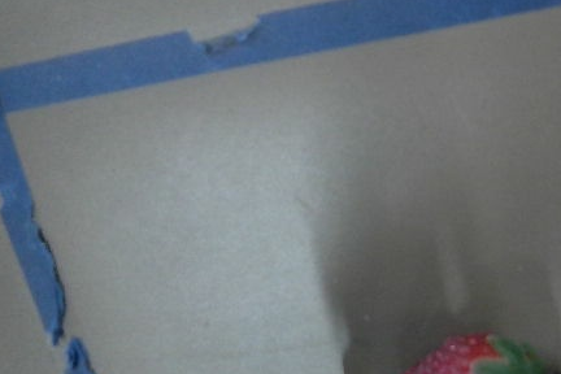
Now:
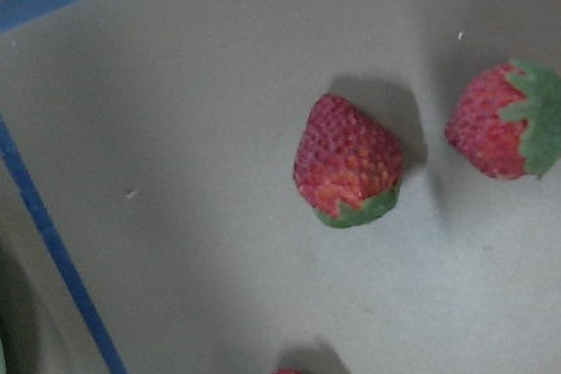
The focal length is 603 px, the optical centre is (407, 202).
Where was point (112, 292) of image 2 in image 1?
out of view
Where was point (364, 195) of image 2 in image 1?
out of view
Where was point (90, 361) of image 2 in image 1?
out of view
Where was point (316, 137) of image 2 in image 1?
out of view
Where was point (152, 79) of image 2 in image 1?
out of view
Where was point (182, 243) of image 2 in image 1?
out of view
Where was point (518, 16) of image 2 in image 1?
out of view
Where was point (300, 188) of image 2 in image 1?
out of view
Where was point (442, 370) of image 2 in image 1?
out of view
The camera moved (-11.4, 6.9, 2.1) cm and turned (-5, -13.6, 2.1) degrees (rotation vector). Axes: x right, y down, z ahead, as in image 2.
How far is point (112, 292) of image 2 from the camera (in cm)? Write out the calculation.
In image 1: out of view, so can't triangulate
Depth by eye ~ 24.9 cm
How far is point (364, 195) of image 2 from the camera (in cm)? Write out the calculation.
In image 1: out of view, so can't triangulate
Depth by eye ~ 16.9 cm
